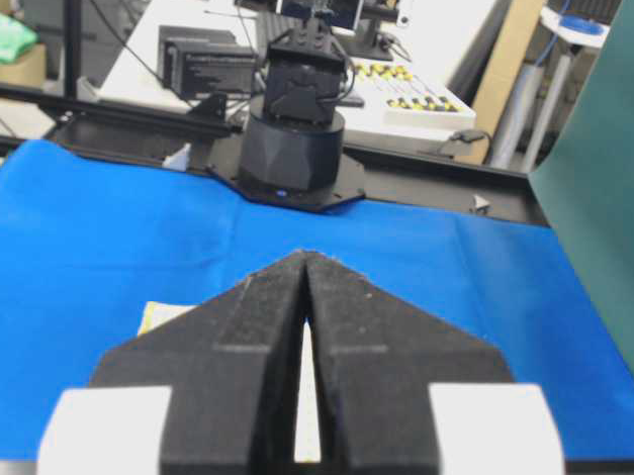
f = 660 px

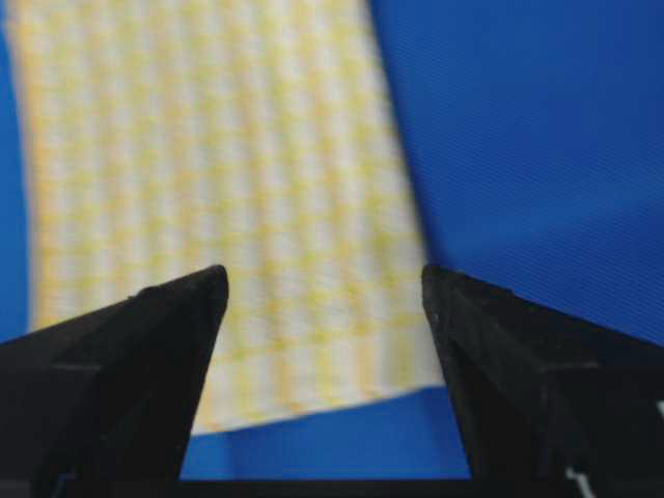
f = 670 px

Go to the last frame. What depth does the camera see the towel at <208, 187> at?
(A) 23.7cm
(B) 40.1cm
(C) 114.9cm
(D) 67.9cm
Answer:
(A)
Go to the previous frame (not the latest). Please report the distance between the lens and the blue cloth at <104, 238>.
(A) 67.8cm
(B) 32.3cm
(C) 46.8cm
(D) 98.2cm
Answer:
(A)
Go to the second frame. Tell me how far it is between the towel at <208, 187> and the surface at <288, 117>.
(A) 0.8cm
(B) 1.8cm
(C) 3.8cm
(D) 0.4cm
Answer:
(C)
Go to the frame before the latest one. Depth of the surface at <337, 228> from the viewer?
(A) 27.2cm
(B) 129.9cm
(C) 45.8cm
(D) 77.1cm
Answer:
(D)
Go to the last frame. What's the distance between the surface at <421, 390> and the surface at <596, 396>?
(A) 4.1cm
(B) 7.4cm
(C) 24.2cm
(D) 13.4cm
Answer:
(D)
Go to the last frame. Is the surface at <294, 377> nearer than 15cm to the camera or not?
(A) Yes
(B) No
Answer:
(B)
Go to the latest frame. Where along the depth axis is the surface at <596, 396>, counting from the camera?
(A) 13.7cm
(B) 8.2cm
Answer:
(B)
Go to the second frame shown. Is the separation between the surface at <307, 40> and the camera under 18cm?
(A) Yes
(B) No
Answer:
(B)
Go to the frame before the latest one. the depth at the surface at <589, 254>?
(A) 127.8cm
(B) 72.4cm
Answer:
(B)
